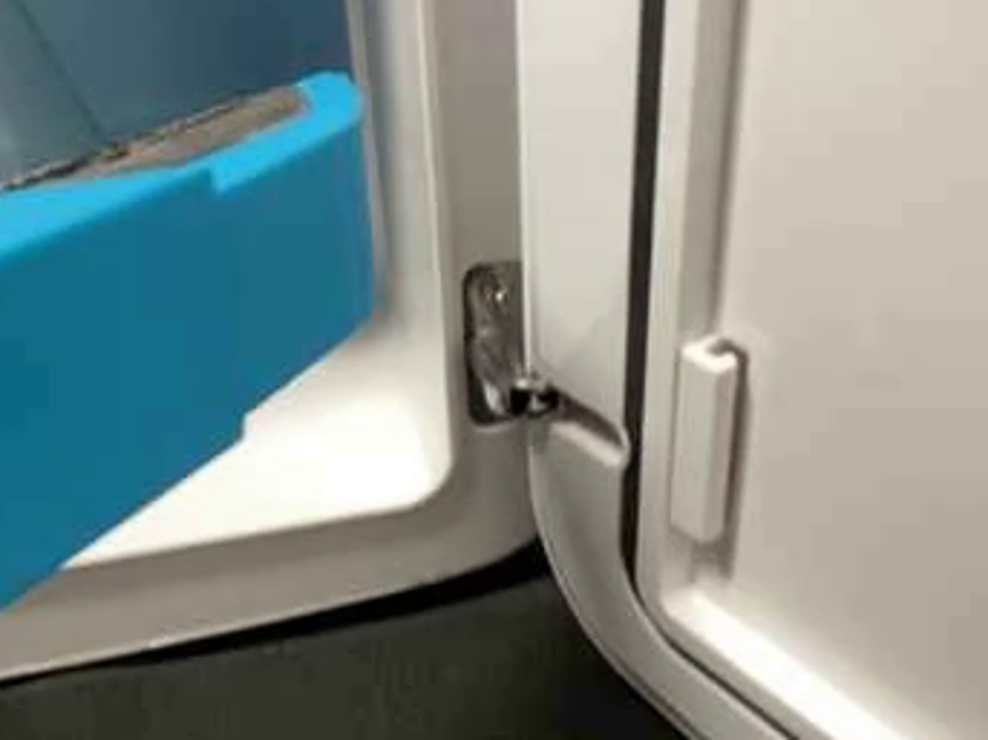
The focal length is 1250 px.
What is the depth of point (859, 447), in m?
0.17
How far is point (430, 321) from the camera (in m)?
0.24
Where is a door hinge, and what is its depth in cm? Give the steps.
Pixel: (505, 390)
Endpoints: (499, 262), (517, 419)
Size in pixels = sqrt((517 - 499)^2 + (419 - 262)^2) = 158 px
True size ≈ 2.8 cm
Depth = focal length * true size / size in pixels = 1250 * 2.8 / 158 = 22.2 cm
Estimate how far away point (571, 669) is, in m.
0.24
